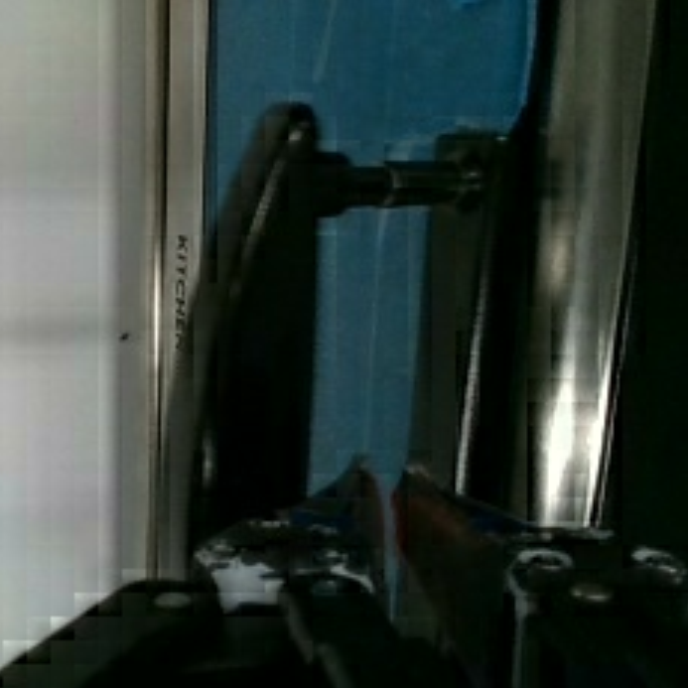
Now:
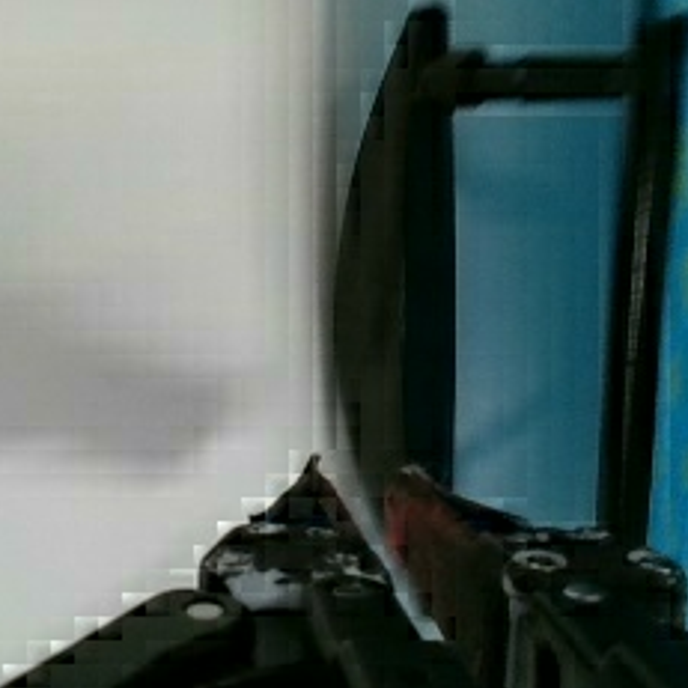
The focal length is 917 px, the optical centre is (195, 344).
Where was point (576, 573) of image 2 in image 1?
on the gripper
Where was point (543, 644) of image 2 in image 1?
on the gripper
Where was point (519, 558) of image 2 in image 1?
on the gripper
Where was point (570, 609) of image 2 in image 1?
on the gripper
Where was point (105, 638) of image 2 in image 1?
on the gripper
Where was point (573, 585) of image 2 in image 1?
on the gripper
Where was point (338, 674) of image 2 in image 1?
on the gripper
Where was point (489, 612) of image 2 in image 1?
on the gripper
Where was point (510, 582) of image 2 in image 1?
on the gripper
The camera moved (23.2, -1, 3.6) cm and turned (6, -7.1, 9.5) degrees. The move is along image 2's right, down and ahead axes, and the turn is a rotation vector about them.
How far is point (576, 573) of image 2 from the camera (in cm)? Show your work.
Match in image 1: it moves with the camera, so can't triangulate
Depth ≈ 11.9 cm
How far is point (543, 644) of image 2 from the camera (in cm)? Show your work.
Match in image 1: it moves with the camera, so can't triangulate
Depth ≈ 11.6 cm
